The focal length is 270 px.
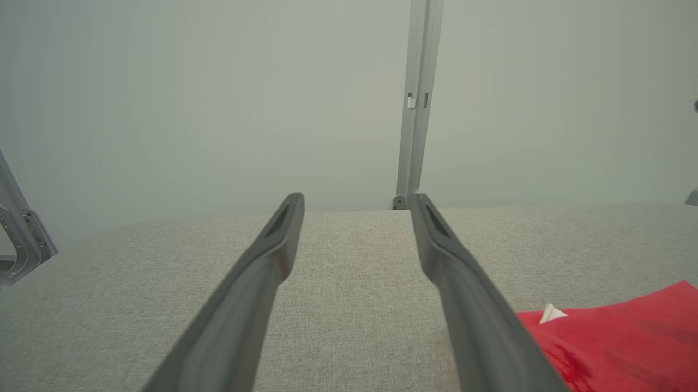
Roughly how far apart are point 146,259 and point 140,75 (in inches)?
18.02

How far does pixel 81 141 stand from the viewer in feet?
1.938

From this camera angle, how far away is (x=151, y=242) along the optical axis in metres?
0.333

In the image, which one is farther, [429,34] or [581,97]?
[581,97]

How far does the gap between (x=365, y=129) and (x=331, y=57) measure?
0.174m

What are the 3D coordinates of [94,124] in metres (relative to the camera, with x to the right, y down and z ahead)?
(-0.583, -0.143, 0.579)

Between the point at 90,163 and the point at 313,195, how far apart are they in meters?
0.545

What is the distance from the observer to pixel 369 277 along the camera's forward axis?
0.875 feet

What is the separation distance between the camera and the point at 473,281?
6.9cm

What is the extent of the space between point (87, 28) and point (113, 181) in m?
0.344

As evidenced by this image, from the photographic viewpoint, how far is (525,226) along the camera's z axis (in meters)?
0.362

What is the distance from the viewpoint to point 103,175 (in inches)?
24.81

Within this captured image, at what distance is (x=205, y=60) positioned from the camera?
0.547 m

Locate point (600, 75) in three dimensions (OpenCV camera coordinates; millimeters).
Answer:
(616, -277, 625)

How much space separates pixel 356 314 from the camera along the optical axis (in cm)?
22.7

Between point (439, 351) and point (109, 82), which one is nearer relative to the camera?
point (439, 351)
